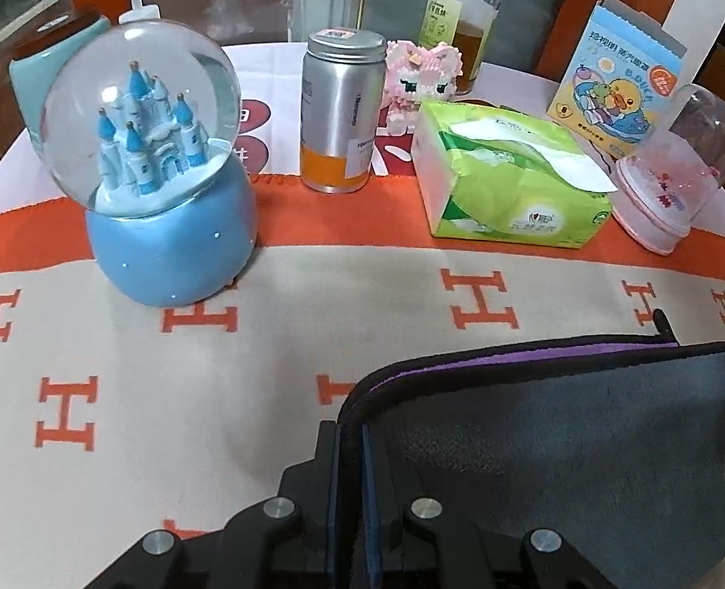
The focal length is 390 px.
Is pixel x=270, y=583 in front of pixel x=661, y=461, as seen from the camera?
Yes.
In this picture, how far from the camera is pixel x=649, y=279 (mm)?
290
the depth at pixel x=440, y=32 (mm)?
332
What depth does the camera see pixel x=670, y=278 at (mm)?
299
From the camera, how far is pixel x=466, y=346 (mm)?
225
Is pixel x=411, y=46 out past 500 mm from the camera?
No.
